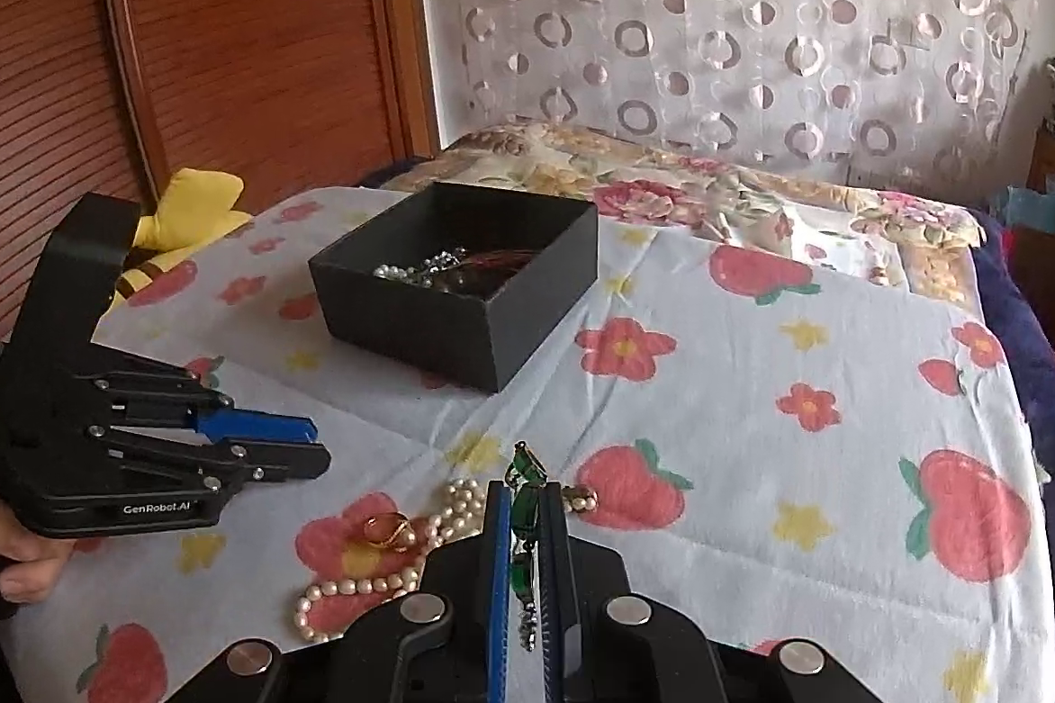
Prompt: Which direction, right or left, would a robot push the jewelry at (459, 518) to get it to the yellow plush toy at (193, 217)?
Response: Left

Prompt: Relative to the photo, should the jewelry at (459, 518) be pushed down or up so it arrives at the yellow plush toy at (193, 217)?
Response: Up

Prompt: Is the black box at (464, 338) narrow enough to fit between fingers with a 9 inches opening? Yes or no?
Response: Yes

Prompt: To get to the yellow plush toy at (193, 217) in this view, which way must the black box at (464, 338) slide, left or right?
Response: Left

